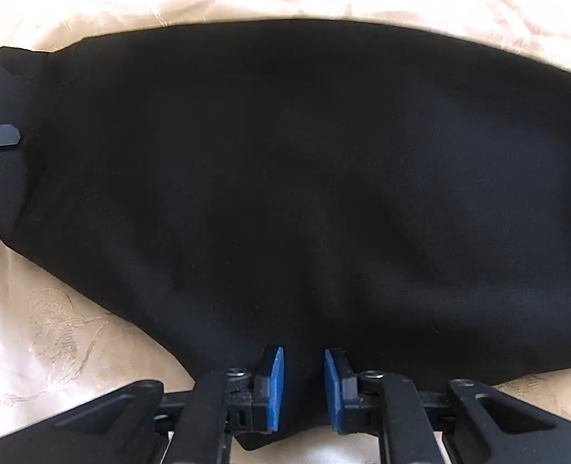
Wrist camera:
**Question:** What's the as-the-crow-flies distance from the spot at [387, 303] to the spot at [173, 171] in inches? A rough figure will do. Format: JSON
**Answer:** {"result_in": 4}

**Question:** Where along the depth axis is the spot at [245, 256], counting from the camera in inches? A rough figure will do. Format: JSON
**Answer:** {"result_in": 7}

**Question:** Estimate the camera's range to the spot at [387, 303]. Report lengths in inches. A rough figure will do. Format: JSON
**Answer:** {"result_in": 6}

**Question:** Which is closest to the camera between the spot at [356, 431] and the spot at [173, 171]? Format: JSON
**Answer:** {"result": "spot at [356, 431]"}

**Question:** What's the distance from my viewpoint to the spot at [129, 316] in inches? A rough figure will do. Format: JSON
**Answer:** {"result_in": 7}

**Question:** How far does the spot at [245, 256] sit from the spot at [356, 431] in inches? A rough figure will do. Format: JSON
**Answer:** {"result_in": 4}

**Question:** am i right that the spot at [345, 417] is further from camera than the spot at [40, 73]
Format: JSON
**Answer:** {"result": false}

